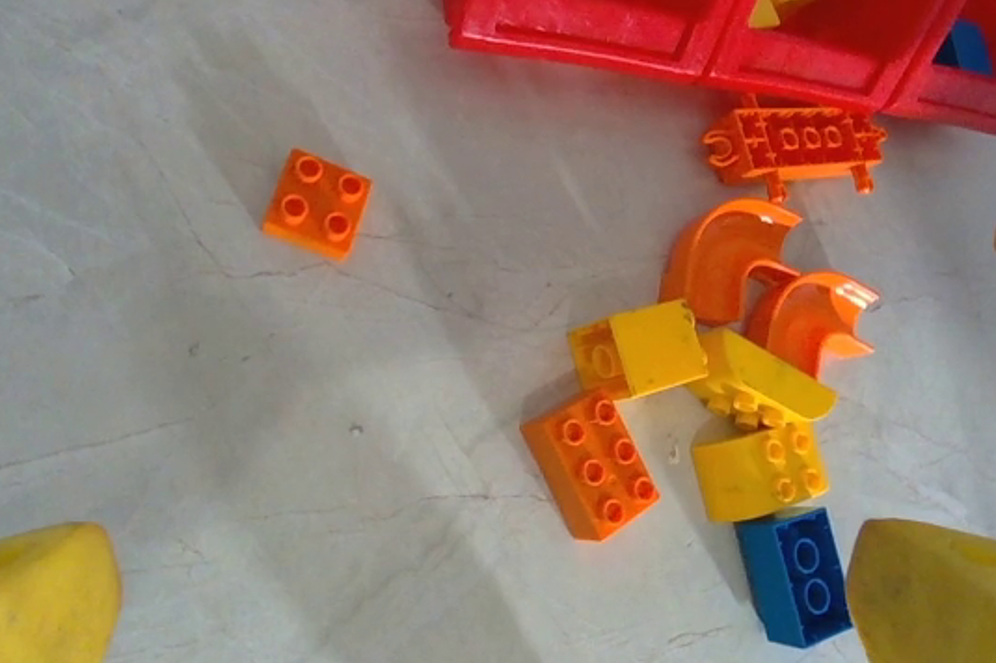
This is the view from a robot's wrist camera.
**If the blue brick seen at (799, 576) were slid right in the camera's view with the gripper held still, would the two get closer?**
no

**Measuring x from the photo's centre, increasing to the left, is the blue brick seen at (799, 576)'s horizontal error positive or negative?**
negative

